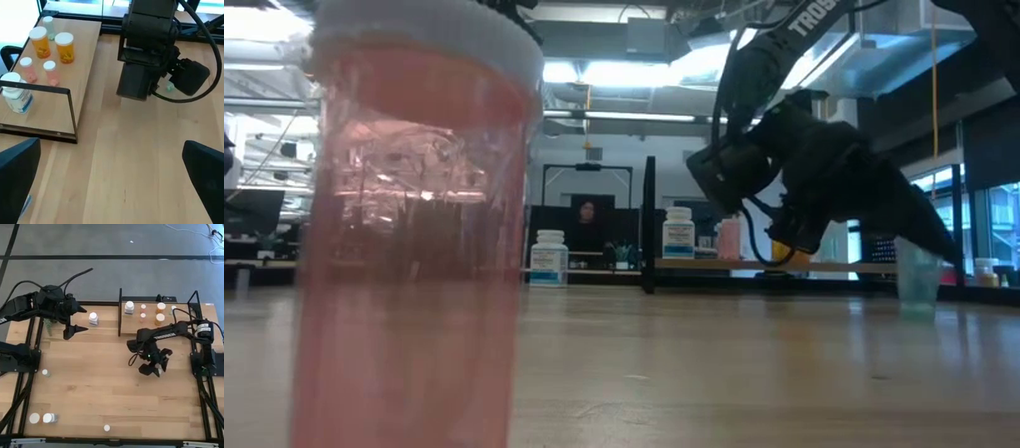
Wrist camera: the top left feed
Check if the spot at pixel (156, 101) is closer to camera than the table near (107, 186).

No

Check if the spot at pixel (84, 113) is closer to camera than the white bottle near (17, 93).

No

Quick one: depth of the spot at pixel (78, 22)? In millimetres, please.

About 625 mm

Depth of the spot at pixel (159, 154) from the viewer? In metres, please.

About 0.448 m

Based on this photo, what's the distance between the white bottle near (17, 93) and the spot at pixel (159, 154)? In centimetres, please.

About 32.2 cm

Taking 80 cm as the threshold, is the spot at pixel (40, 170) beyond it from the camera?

No

